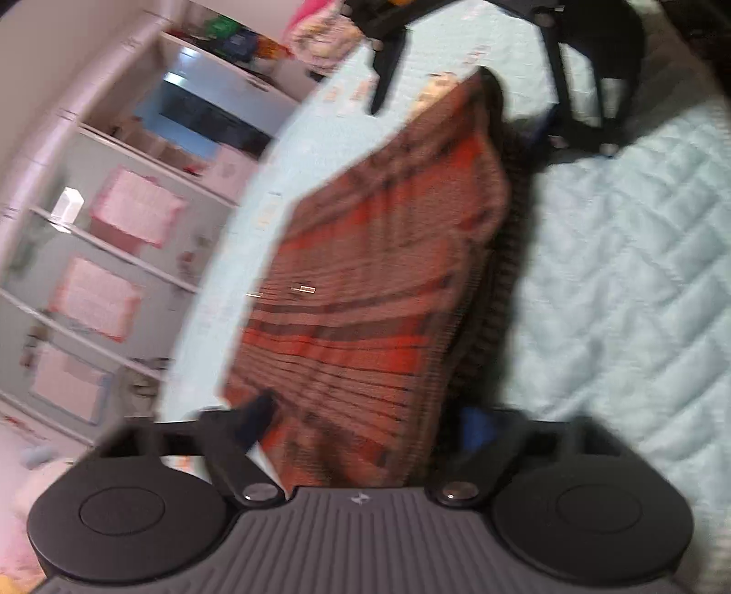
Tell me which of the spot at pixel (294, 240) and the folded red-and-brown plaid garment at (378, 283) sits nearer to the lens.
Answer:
The folded red-and-brown plaid garment at (378, 283).
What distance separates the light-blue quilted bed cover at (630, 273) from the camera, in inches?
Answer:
Around 3.5 inches.
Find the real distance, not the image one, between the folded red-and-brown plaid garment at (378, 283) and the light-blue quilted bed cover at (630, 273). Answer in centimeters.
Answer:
Around 13.1 centimeters.
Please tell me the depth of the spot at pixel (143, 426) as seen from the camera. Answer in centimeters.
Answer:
Around 7.8 centimeters.
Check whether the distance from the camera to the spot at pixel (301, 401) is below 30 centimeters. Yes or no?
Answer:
Yes.
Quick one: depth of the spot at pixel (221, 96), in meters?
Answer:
Around 2.573 meters.
